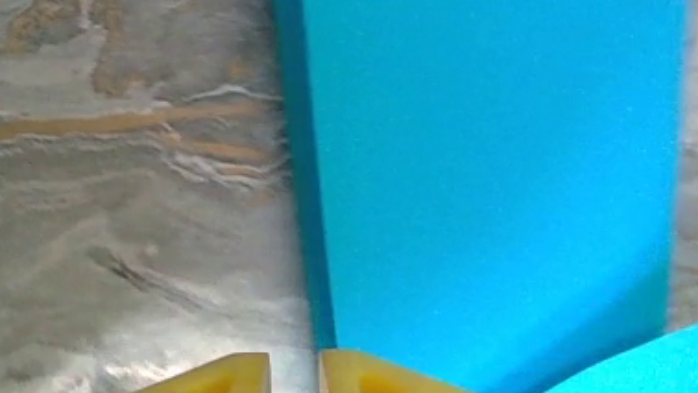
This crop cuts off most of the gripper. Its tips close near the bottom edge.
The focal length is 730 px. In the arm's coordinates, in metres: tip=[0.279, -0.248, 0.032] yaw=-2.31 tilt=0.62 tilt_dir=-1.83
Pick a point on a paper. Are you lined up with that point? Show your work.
Paper: pixel (493, 96)
Going straight down, the gripper lands at: (211, 322)
Gap right in the picture ~ 0.052 m
Gap up in the picture ~ 0.032 m
Picture right, in the arm's axes = (cos(yaw), sin(yaw)) = (cos(-2.31), sin(-2.31)) = (-0.674, -0.739)
Picture up, in the arm's axes = (-sin(yaw), cos(yaw)) = (0.739, -0.674)
Move = gap right * picture right + gap up * picture up = 0.052 * (-0.674, -0.739) + 0.032 * (0.739, -0.674) = (-0.011, -0.060) m
Target = tip + move = (0.279, -0.248) + (-0.011, -0.060) = (0.268, -0.308) m
Distance to move = sqrt((-0.011)**2 + (-0.060)**2) = 0.061 m
Lined up (within 0.02 m)? 0.061 >= 0.02, so no
